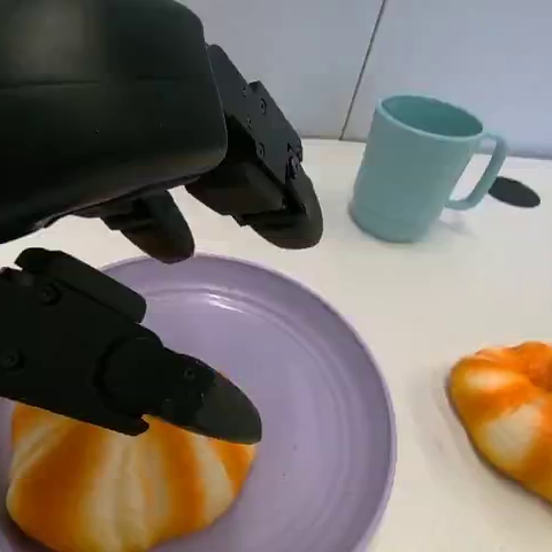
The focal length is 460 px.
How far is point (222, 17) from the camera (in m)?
0.398
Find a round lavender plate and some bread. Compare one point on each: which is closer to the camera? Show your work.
Round lavender plate: pixel (315, 493), depth: about 21.5 cm
Bread: pixel (93, 489), depth: about 16.6 cm
Depths: 16.6 < 21.5
Closer: bread
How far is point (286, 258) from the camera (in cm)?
35.0
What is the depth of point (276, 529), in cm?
20.1
